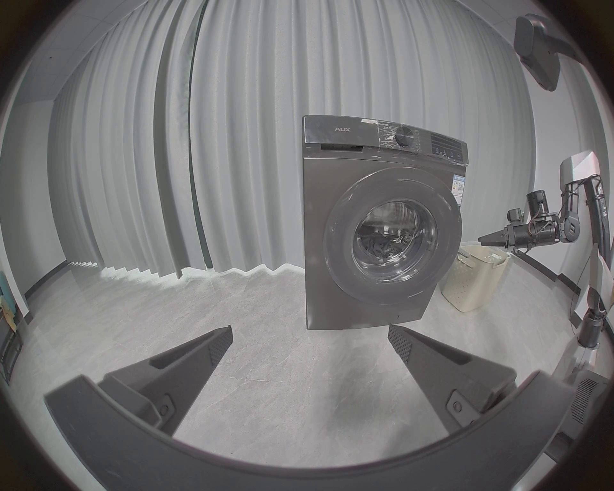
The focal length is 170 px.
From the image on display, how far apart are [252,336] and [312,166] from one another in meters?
0.752

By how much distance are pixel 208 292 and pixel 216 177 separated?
752mm

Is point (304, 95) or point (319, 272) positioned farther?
point (304, 95)

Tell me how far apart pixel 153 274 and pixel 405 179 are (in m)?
1.742

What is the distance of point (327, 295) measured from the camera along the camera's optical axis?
0.629 metres

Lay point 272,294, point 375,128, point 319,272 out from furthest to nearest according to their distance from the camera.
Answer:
point 272,294
point 319,272
point 375,128

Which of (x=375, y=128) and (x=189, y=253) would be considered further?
(x=189, y=253)

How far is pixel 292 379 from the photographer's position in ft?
1.690

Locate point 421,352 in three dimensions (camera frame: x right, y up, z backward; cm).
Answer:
(5.6, -5.2, -6.1)

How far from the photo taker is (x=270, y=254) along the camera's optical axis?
1.153 m

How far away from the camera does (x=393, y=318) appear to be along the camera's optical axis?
2.267ft

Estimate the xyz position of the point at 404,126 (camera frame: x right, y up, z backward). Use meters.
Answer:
(0.296, 0.360, -0.384)

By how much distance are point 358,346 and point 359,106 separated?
49.54 inches

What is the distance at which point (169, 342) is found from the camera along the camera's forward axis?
1.958 feet

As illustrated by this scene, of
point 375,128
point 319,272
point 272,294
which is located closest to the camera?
point 375,128

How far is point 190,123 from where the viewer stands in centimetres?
74.1

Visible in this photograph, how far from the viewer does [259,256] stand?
1.218 meters

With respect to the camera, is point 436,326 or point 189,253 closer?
point 436,326

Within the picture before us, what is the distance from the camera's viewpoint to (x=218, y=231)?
1.078 m

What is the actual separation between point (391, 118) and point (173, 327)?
173.3cm

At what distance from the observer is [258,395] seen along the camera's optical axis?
0.452 m

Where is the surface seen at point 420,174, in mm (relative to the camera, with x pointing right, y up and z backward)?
(362, 225, -435)

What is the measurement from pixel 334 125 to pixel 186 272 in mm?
1407
